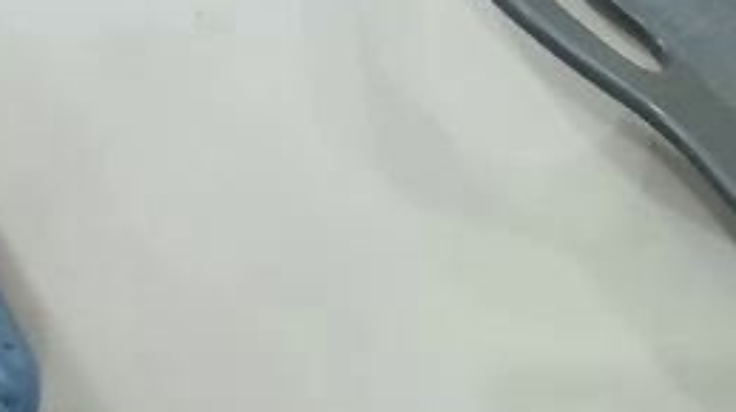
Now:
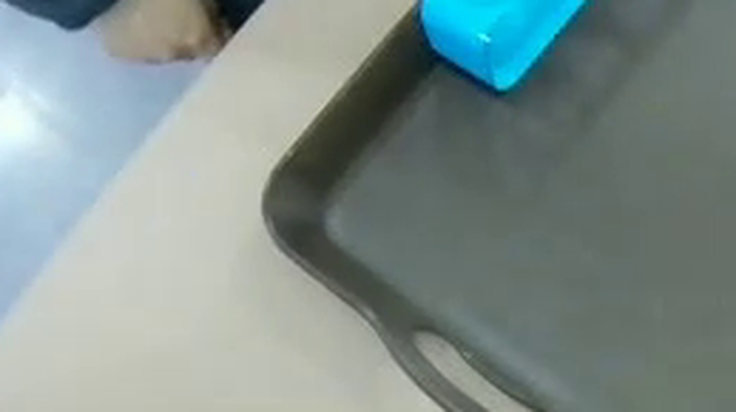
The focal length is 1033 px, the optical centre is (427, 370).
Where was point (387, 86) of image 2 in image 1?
out of view
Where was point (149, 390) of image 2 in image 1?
out of view
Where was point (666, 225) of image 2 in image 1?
out of view
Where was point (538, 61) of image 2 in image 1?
out of view
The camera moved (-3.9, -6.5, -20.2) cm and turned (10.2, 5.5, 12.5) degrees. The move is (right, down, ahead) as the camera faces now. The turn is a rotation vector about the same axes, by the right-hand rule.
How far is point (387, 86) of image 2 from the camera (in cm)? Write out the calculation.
In image 1: out of view, so can't triangulate
Estimated depth: about 49.6 cm
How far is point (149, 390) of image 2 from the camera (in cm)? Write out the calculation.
In image 1: out of view, so can't triangulate
Estimated depth: about 50.3 cm
